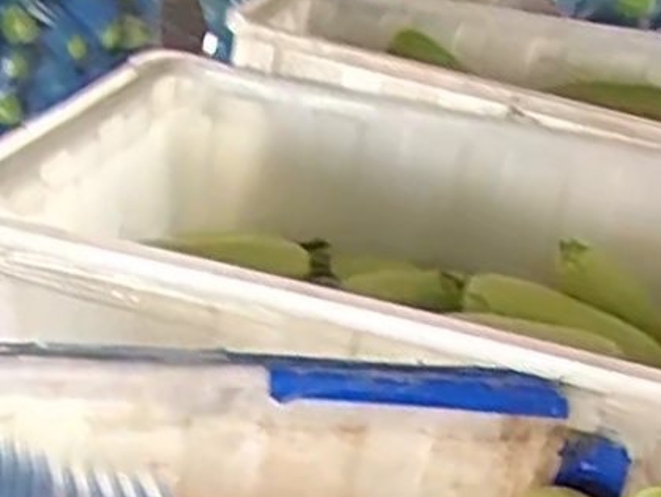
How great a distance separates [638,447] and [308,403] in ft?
0.742

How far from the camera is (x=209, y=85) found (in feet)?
3.739

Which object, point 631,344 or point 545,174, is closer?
point 631,344

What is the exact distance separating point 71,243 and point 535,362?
0.353 m

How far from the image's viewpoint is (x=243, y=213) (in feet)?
3.990

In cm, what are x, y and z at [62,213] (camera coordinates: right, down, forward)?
(-25.0, -3.2, 95.4)

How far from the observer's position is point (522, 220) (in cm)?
117.9

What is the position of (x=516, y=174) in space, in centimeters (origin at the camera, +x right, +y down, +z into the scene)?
(20.1, -8.0, 113.6)

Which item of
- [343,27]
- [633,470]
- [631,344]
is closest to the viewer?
[633,470]

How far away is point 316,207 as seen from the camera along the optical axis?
120.8 centimetres

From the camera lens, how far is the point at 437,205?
1185 mm

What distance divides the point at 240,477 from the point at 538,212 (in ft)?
1.931

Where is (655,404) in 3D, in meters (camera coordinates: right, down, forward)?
(0.212, 0.102, 0.696)

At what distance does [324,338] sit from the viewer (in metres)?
0.757

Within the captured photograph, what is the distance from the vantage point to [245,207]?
1.215 m

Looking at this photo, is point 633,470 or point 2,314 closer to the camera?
point 633,470

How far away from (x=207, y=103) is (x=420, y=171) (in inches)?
9.82

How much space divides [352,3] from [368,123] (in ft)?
1.512

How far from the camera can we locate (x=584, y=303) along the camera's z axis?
1037mm

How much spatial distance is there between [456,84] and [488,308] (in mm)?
236

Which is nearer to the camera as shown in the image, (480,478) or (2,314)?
(480,478)

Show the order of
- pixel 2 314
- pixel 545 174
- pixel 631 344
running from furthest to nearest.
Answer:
pixel 545 174 > pixel 631 344 > pixel 2 314

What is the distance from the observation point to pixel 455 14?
158.5cm
